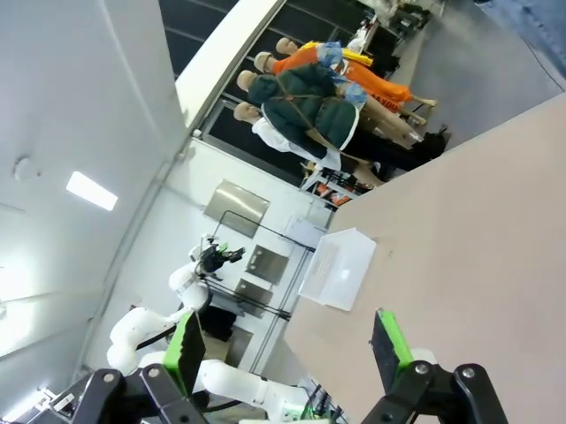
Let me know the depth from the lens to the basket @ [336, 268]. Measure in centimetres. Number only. 100.5
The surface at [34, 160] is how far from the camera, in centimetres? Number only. 151.2
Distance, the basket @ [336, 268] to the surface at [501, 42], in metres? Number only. 2.413
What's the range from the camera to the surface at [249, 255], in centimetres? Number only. 427.7
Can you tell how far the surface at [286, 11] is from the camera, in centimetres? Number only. 463.2
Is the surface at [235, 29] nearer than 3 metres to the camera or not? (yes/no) No
